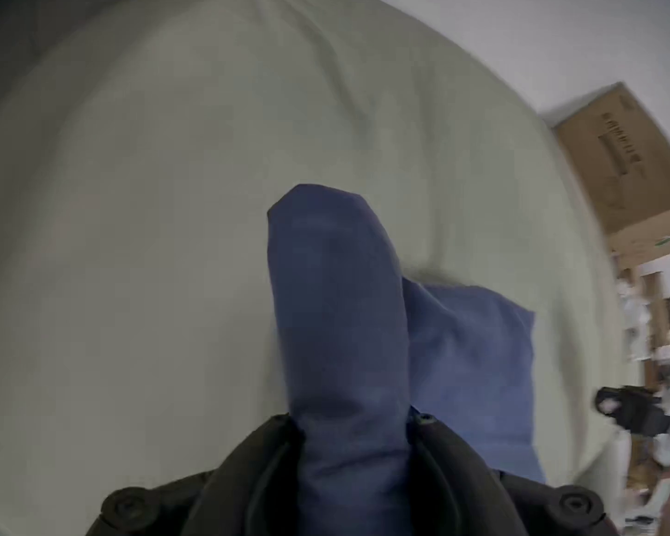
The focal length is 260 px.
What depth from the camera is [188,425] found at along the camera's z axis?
0.101 metres

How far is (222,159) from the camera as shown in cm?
14.9

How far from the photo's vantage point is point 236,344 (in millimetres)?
124

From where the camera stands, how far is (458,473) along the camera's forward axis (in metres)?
0.052

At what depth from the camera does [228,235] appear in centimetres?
13.8

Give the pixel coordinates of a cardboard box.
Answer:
(624, 165)

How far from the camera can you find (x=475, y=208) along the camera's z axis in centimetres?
25.4

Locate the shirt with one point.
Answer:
(335, 306)

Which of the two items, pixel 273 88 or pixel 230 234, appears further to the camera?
pixel 273 88

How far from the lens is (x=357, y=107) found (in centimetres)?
21.9

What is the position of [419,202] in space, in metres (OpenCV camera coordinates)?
(0.071, -0.057, 0.212)

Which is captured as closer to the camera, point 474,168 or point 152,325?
point 152,325

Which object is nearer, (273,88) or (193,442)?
(193,442)

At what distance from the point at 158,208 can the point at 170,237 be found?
0.021 m

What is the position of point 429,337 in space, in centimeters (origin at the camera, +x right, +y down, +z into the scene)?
(6.4, 4.6, 16.6)

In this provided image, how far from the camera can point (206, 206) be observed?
137mm

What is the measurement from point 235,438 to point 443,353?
0.144m

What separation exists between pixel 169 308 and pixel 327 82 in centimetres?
23.2

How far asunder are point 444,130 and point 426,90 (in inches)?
3.23
